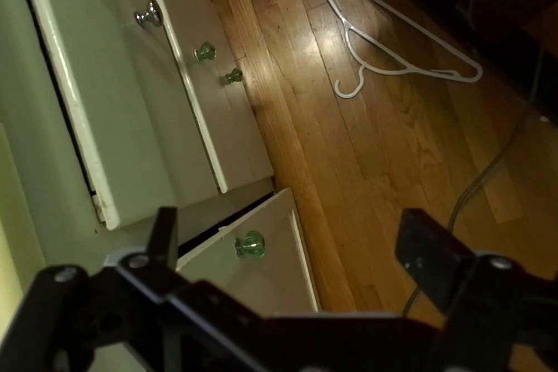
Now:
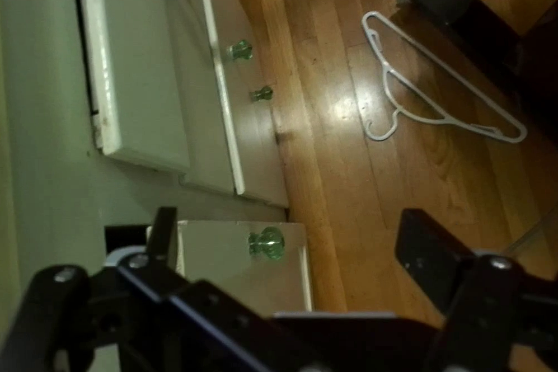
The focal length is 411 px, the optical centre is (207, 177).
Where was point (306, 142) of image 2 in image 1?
[281, 109]
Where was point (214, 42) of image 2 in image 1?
[178, 57]
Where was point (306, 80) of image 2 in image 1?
[273, 48]
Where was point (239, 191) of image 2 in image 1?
[223, 190]
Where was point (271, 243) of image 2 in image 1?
[253, 245]
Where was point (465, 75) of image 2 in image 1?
[421, 23]
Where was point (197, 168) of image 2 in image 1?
[182, 193]
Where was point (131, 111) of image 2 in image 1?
[121, 185]
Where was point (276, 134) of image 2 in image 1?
[252, 107]
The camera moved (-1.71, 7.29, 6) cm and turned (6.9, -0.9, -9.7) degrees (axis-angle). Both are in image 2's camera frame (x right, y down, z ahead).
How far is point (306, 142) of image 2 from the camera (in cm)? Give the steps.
Same point in image 1: (281, 109)
Lens distortion: small
Without the rotation = (281, 109) rotated by (-6.9, 0.9, 9.7) degrees = (293, 173)
Shift in y = 173 - 142 = 31 px
Pixels from centre = 173 - 177 = -4 px
Depth = (focal length * move down - pixels from centre * move ahead) / shift = (411 * 7.29 - (-4) * 6) / 31 = (2996.19 - (-24)) / 31 = 3020.19 / 31 = 97.4 cm
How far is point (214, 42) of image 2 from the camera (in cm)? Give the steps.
Same point in image 1: (178, 57)
Lens distortion: small
Without the rotation = (178, 57) rotated by (-6.9, 0.9, 9.7) degrees = (201, 106)
Shift in y = 106 - 42 = 64 px
Pixels from centre = 106 - 177 = -71 px
Depth = (focal length * move down - pixels from centre * move ahead) / shift = (411 * 7.29 - (-71) * 6) / 64 = (2996.19 - (-426)) / 64 = 3422.19 / 64 = 53.5 cm
